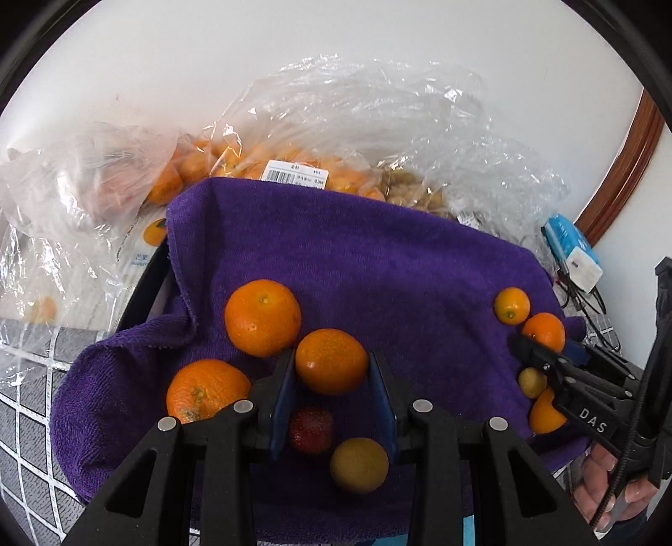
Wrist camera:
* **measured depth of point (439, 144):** 9.5 in
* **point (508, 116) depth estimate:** 9.3 in
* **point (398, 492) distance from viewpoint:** 3.8 in
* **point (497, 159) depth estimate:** 9.2 in
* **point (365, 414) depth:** 4.8 in
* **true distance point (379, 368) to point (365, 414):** 1.6 in
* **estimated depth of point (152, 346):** 3.7 in
